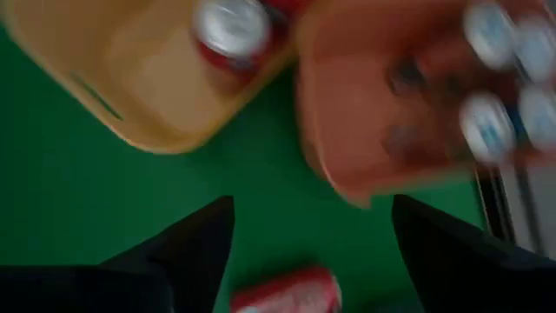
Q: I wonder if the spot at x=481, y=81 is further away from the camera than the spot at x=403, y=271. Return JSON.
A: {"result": false}
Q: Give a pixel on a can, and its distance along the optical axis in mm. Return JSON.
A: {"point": [287, 294], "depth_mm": 300}
